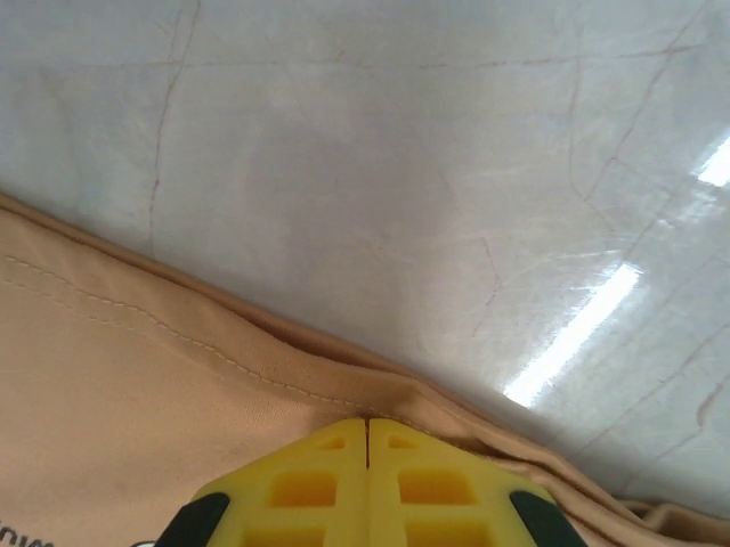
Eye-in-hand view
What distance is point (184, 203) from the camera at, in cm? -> 8.9 cm
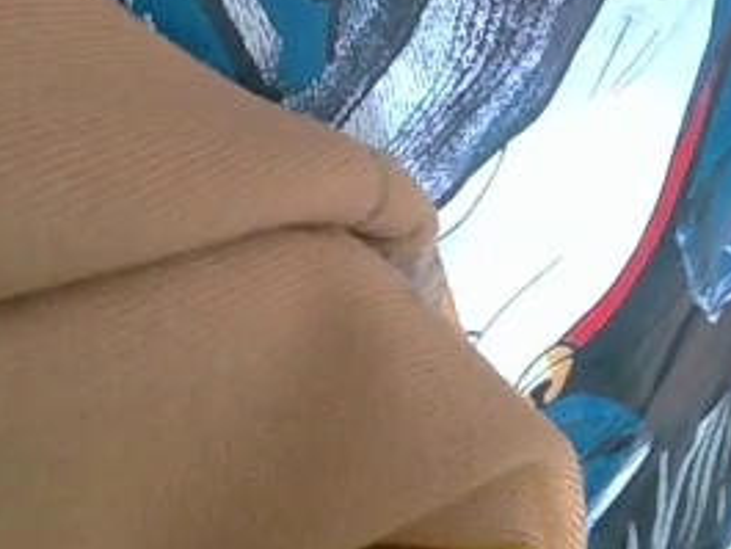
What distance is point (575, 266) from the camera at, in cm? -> 19.2 cm
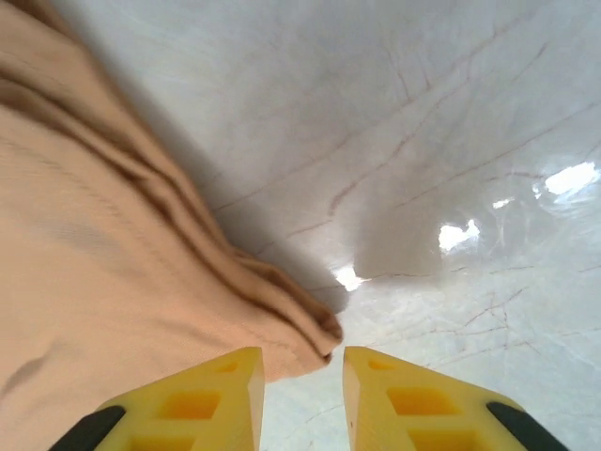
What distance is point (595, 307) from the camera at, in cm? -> 9.4 cm
